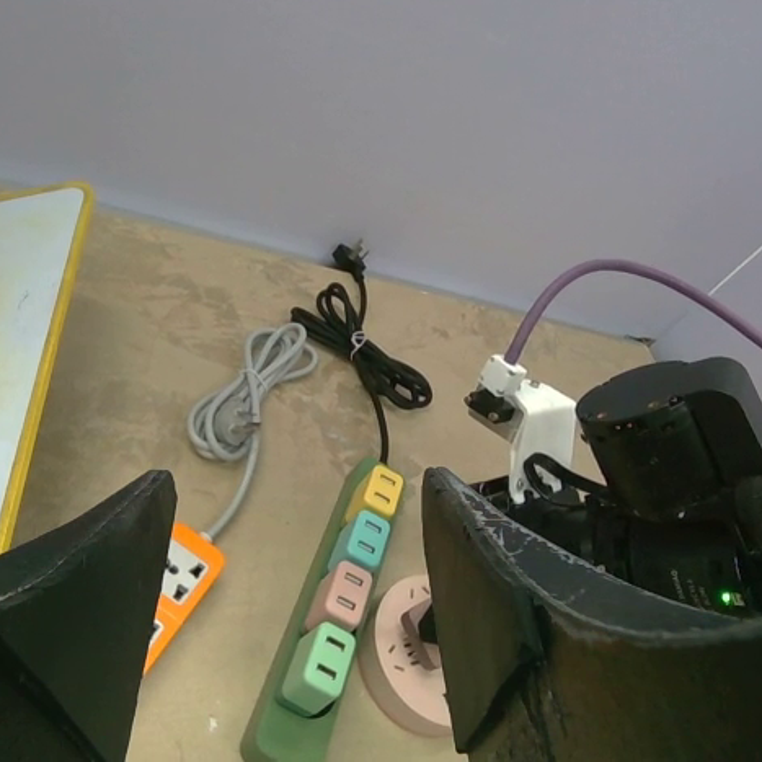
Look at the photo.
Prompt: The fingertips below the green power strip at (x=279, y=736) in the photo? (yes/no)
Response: no

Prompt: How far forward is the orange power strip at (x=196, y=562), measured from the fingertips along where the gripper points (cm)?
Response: 11.2 centimetres

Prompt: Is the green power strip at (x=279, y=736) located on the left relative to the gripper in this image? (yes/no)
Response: yes

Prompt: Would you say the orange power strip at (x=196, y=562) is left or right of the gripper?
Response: left

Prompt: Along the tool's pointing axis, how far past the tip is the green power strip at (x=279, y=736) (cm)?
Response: 1.4 centimetres

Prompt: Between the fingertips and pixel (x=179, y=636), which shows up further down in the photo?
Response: pixel (x=179, y=636)

